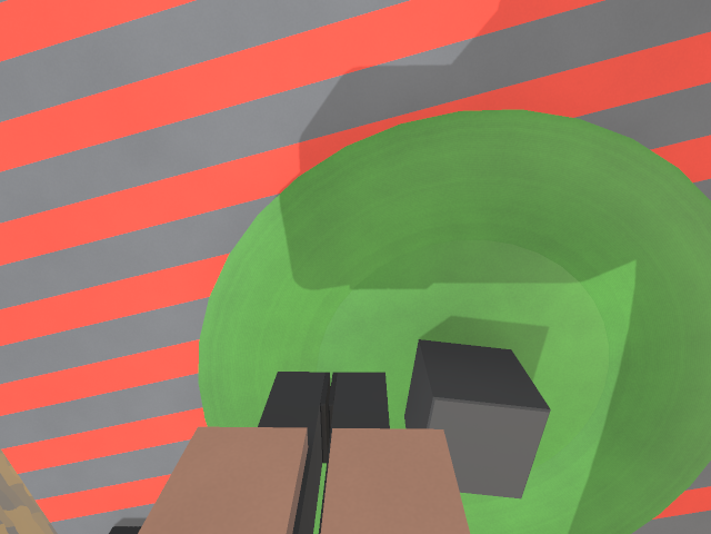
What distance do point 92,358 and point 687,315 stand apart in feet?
0.873

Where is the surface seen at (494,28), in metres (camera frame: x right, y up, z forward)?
(0.050, 0.086, 0.147)

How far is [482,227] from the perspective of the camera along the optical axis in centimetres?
16.5

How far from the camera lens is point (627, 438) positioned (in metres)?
0.193

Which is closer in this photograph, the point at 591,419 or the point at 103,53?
the point at 103,53

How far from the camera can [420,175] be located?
15.1 centimetres

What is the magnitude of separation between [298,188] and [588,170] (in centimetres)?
10.6

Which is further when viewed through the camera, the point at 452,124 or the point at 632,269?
the point at 632,269

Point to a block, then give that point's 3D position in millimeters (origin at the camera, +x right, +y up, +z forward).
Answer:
(479, 414), at (44, -53, 146)

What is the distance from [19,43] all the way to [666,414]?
1.010ft

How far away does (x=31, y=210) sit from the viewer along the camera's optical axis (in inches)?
6.80

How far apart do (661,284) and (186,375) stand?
0.703 feet

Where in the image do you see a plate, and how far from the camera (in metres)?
(493, 270), 0.173 metres

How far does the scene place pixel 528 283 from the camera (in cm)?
17.5

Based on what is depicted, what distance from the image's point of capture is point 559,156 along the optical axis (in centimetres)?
14.6

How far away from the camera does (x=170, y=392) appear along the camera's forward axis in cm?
20.2

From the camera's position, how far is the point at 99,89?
0.156 meters

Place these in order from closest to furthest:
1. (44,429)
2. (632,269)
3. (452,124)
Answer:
1. (452,124)
2. (632,269)
3. (44,429)

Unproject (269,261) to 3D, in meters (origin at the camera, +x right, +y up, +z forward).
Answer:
(-0.034, 0.002, 0.162)
